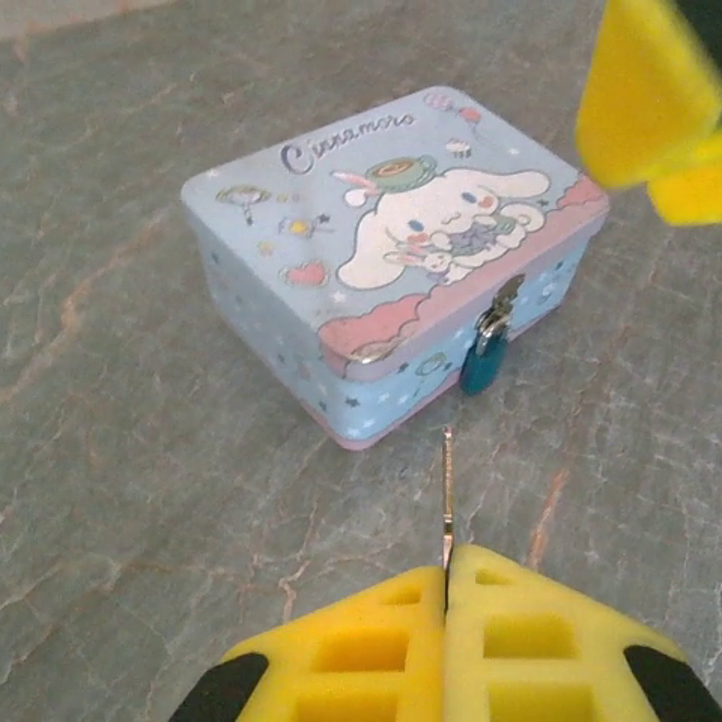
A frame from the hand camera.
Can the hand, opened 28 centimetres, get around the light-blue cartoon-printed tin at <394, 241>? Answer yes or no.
yes
